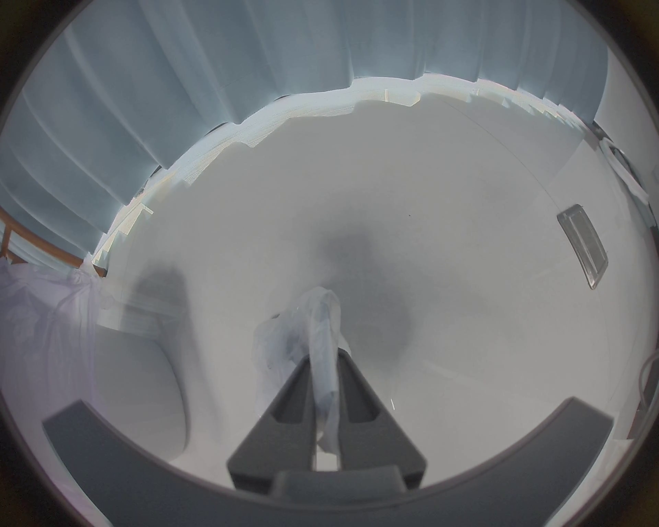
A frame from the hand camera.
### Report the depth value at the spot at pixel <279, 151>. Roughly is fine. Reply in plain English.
The depth of the spot at pixel <279, 151> is 11 in.

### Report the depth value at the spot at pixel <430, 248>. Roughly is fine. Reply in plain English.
The depth of the spot at pixel <430, 248> is 6 in.

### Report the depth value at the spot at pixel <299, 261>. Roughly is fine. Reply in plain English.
The depth of the spot at pixel <299, 261> is 7 in.

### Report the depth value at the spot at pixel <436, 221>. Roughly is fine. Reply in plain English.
The depth of the spot at pixel <436, 221> is 7 in.

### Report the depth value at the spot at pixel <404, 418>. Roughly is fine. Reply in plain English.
The depth of the spot at pixel <404, 418> is 4 in.

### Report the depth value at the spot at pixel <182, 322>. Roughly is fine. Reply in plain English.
The depth of the spot at pixel <182, 322> is 7 in.

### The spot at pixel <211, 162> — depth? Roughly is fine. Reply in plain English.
The camera sees the spot at pixel <211, 162> at a depth of 13 in.

